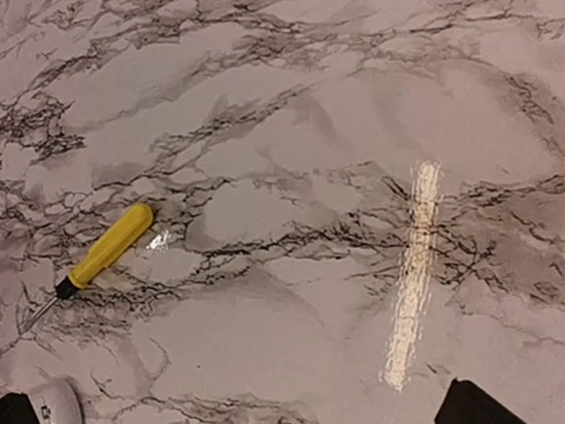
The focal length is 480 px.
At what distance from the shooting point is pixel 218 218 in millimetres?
318

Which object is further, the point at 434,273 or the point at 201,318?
the point at 201,318

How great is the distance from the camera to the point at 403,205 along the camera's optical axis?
27.7cm

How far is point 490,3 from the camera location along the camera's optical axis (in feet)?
0.953

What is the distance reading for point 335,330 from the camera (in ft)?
0.888

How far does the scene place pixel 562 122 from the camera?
25.4 centimetres

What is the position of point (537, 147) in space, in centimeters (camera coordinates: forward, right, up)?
(25.6, 15.3, 3.6)

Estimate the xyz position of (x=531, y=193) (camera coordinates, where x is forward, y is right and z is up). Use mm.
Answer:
(251, 144, 9)

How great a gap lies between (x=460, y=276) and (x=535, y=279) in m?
0.043

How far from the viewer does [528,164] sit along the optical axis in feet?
0.841

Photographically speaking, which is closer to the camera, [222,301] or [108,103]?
[222,301]

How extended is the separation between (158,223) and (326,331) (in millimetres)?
144

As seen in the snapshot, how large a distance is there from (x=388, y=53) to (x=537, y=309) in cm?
18.9

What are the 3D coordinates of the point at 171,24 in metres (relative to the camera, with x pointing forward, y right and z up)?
(0.391, -0.097, 0.166)

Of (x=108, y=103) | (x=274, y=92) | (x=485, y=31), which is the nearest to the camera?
(x=485, y=31)

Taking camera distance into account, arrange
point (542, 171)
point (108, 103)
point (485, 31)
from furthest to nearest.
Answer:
point (108, 103) > point (485, 31) > point (542, 171)

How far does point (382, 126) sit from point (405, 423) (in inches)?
6.98

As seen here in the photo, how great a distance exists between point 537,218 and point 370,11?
0.185 meters

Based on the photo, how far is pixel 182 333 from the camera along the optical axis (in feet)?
0.996

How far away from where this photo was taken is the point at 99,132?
1.261 feet

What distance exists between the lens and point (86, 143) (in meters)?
0.385

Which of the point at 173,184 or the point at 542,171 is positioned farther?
the point at 173,184

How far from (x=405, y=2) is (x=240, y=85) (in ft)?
0.449
